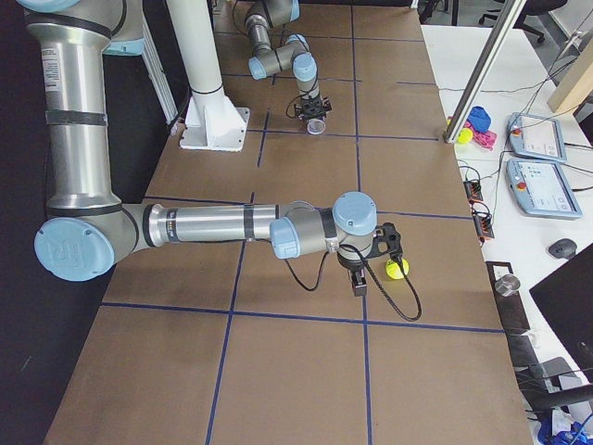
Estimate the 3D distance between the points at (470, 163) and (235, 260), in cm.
110.1
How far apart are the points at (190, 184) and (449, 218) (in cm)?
96.3
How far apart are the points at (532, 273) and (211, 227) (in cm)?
113.7
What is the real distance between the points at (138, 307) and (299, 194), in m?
0.65
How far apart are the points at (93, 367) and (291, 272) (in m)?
0.61
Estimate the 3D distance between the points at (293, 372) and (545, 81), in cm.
198.1
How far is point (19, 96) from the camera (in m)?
0.76
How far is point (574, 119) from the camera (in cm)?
169.6
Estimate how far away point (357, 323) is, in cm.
100.3
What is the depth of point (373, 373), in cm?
92.8
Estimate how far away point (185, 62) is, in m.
1.20
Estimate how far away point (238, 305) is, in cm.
103.2
